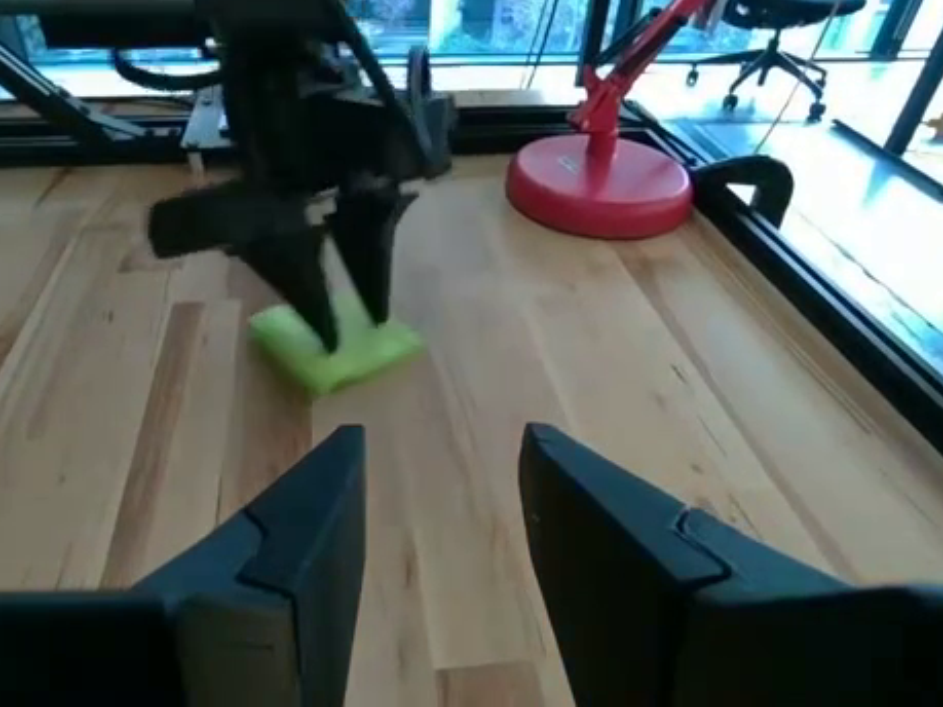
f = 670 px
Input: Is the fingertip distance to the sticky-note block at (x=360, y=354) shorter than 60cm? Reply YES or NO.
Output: YES
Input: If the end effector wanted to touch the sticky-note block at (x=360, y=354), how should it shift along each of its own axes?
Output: left: 2.9cm, down: 8.8cm, forward: 26.2cm
